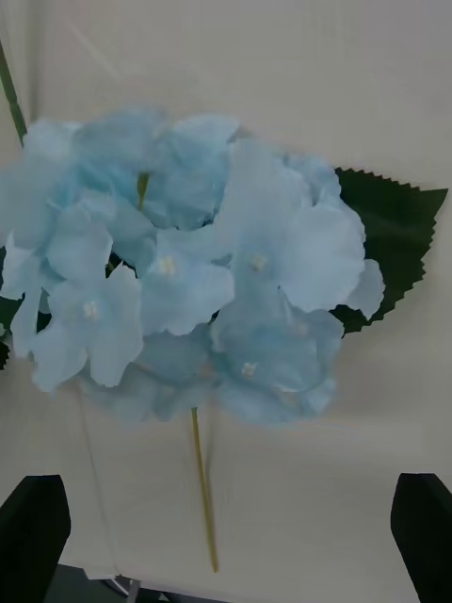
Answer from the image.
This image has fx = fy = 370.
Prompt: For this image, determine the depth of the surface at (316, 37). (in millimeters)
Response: 165 millimeters

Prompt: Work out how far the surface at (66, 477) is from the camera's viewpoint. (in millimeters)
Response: 278 millimeters

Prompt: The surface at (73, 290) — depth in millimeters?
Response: 121 millimeters

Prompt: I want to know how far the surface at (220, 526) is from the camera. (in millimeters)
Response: 250 millimeters

